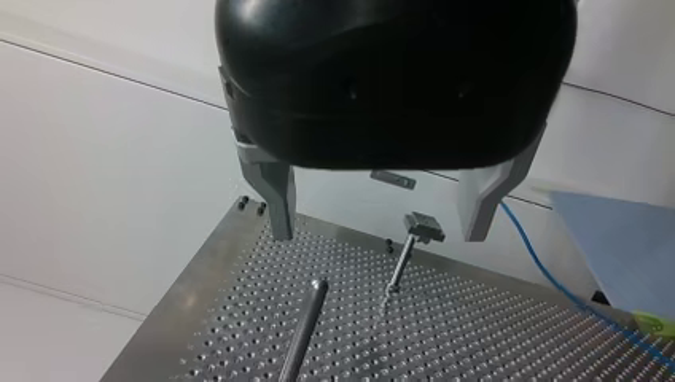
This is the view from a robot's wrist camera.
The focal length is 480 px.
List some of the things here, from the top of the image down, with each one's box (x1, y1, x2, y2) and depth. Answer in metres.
- blue panel: [551, 193, 675, 318]; 1.061 m
- metal clamp on post: [387, 212, 446, 293]; 0.571 m
- metal rod: [387, 234, 416, 293]; 0.646 m
- metal rod: [279, 280, 328, 382]; 0.289 m

